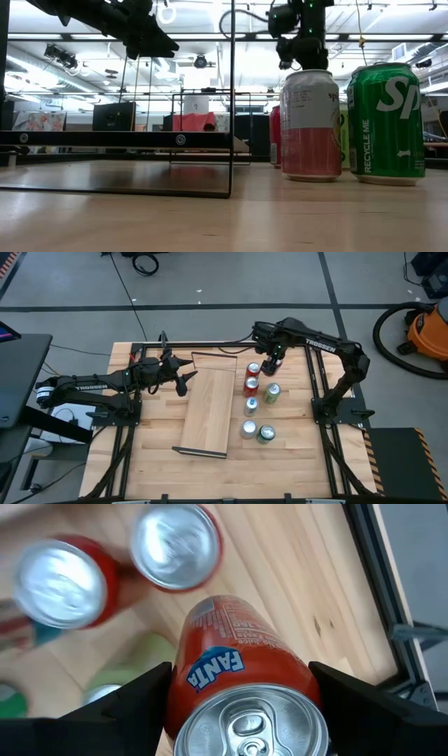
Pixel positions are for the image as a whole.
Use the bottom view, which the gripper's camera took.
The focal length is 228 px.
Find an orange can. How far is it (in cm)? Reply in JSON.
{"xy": [241, 693], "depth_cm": 7.0}
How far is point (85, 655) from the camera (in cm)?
27.6
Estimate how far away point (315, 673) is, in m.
0.098
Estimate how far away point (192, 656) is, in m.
0.087
